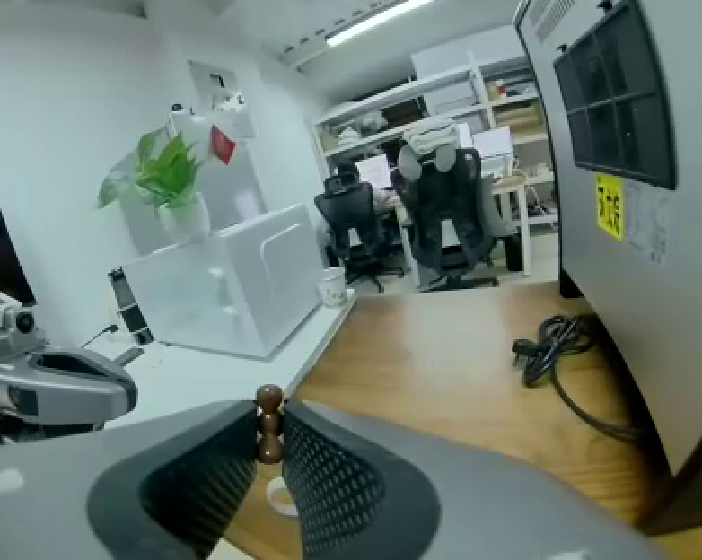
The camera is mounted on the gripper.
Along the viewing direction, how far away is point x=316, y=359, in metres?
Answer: Approximately 0.52 metres.
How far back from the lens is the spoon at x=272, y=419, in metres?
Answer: Approximately 0.10 metres.
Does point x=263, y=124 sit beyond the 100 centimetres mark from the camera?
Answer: Yes.
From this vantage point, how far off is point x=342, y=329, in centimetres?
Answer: Approximately 61 centimetres.
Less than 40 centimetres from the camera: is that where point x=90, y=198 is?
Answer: No.
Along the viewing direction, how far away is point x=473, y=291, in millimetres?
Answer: Approximately 628 millimetres.
